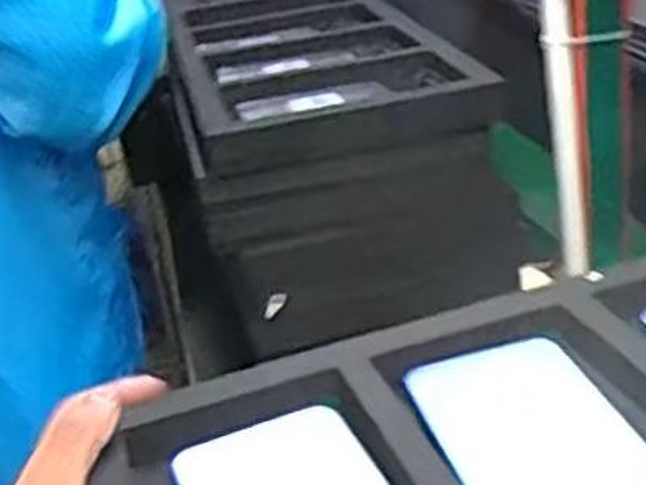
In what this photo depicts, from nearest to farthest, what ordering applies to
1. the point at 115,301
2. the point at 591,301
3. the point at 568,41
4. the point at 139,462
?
the point at 139,462, the point at 591,301, the point at 568,41, the point at 115,301

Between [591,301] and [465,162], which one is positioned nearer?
[591,301]

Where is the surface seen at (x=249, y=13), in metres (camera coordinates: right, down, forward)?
(-0.080, -0.250, 1.087)

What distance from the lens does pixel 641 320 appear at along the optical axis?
47.8 cm

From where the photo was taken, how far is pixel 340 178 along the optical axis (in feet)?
2.280

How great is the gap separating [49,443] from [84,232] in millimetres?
420

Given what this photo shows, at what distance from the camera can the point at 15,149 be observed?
2.518 feet

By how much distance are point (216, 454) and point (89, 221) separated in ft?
0.825

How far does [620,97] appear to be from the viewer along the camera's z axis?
81.7cm

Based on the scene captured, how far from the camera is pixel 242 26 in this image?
1050 mm

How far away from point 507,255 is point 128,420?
0.417m

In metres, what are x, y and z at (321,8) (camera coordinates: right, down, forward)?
(-0.002, -0.246, 1.045)

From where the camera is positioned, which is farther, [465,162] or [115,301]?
[115,301]

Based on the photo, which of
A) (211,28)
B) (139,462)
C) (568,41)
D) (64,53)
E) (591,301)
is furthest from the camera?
(211,28)

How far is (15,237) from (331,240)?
26.5 cm

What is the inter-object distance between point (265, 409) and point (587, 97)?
47.2 cm

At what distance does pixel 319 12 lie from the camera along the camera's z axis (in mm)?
1036

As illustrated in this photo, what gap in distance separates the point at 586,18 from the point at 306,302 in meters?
0.311

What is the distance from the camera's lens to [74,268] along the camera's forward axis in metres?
0.830

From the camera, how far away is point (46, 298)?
2.692ft

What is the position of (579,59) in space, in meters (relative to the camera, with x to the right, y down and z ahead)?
(0.204, -0.146, 0.790)

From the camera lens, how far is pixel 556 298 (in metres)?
0.485

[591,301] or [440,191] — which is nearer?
[591,301]
